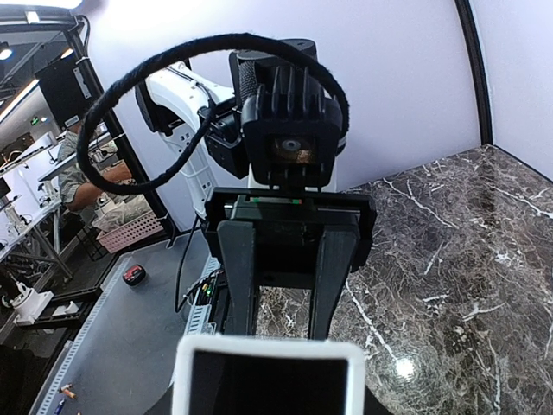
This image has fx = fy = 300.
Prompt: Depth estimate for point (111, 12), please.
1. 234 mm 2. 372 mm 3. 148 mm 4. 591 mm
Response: 4

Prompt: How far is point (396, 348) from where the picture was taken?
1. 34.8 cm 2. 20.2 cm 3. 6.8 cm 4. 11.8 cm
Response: 1

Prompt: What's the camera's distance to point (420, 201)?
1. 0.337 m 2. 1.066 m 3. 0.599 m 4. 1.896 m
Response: 3

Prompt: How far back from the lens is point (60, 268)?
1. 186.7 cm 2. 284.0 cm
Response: 2

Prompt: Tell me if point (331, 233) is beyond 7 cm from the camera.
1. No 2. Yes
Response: 2

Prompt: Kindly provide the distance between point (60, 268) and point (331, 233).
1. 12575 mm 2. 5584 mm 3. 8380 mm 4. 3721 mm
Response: 4

